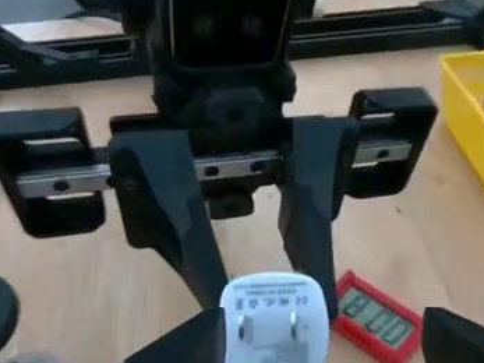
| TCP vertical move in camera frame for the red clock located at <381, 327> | down |
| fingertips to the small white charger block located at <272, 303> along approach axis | 0.5 inches |
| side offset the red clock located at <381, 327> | 2.0 inches to the right |
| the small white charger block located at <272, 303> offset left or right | 0.5 inches to the left |
